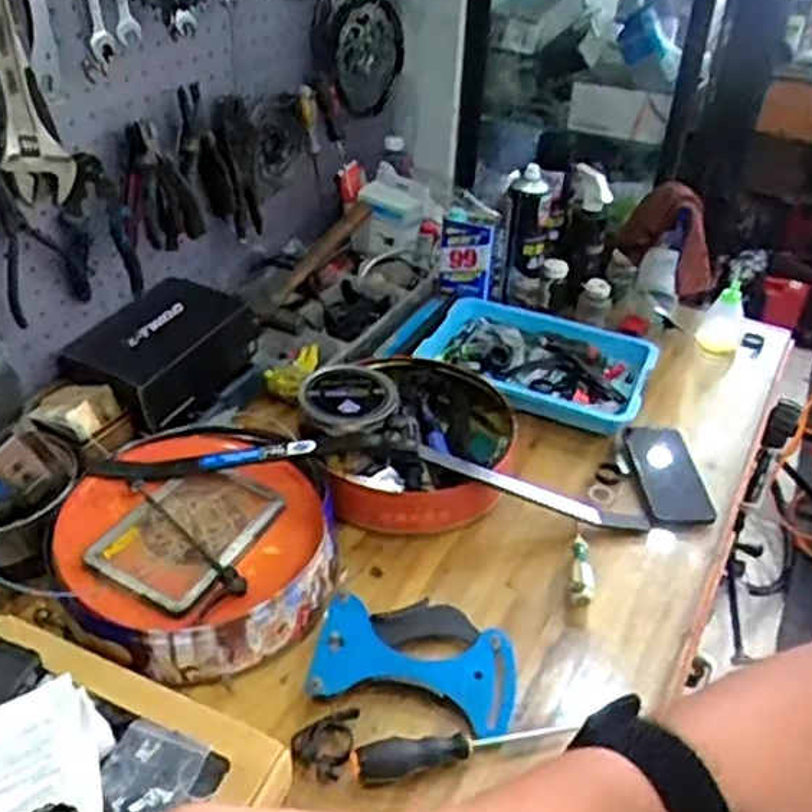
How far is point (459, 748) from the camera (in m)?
0.719
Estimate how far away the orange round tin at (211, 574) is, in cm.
88.1
